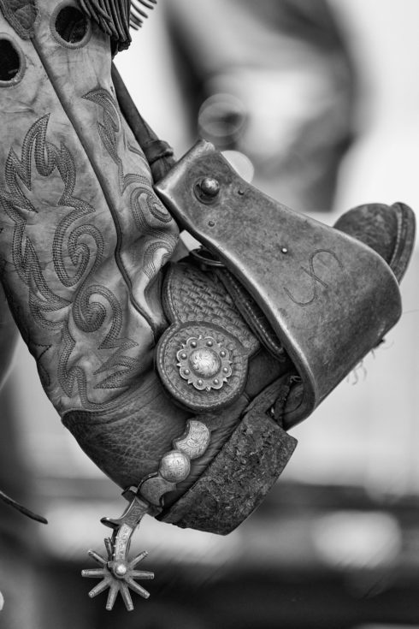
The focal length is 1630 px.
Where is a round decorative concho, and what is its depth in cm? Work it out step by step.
Pixel: (202, 365)
Endpoints: (163, 334), (238, 396)
Apparent span = √((238 − 163)² + (396 − 334)²) = 97 px
Actual span ≈ 6.8 cm
Distance = focal length × actual span ÷ apparent span = 1630 × 6.8 ÷ 97 = 114.3 cm
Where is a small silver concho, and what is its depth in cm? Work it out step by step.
Pixel: (203, 363)
Endpoints: (185, 342), (223, 383)
Apparent span = √((223 − 185)² + (383 − 342)²) = 56 px
Actual span ≈ 3.9 cm
Distance = focal length × actual span ÷ apparent span = 1630 × 3.9 ÷ 56 = 113.5 cm
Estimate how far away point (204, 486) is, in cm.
115.7
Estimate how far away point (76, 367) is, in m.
1.149
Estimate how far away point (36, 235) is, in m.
1.127
